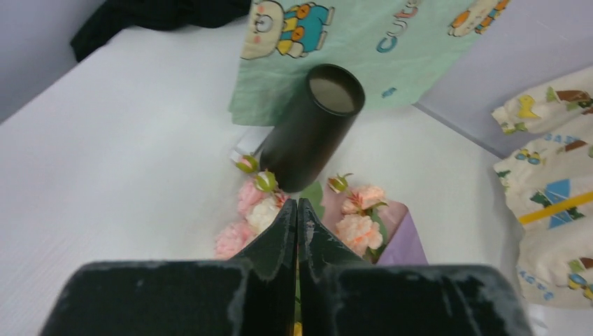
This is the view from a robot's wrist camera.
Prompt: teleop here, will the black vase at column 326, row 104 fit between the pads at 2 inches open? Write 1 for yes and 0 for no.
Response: 0

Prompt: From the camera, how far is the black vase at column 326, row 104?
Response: 12.6 inches

